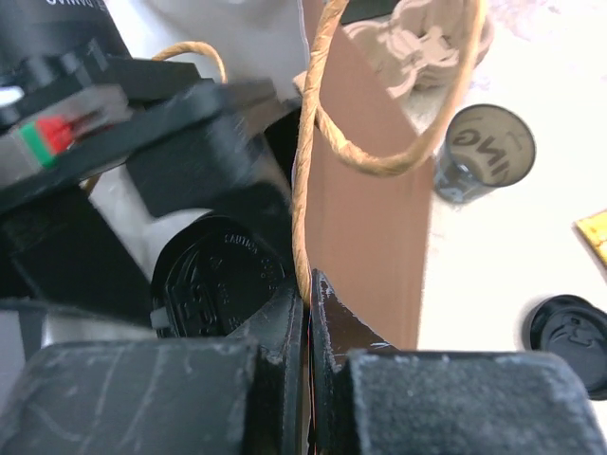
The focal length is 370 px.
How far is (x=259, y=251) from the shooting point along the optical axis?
172 millimetres

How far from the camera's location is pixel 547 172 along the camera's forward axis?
0.453 metres

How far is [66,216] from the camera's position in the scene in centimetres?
15.7

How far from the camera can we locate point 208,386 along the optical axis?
0.031 m

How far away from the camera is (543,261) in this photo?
423 mm

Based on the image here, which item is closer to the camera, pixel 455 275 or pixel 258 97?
pixel 258 97

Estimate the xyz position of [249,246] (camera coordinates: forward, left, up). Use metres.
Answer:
(0.175, 0.029, -0.006)

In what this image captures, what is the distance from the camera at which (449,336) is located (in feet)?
1.313

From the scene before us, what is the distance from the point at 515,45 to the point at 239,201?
1.829 feet

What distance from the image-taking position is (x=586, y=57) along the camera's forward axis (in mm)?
499

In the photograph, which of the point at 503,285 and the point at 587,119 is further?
the point at 587,119

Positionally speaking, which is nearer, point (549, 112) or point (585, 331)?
point (585, 331)

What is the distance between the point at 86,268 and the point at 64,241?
14 millimetres

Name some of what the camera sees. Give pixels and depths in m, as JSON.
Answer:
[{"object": "loose black lid", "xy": [574, 342], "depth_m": 0.380}]

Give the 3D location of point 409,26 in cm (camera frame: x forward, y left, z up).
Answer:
(44.1, -11.7, 24.7)

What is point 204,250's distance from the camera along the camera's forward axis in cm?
18.4

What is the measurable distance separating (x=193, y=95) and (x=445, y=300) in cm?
39.8

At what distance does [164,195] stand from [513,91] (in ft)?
1.753
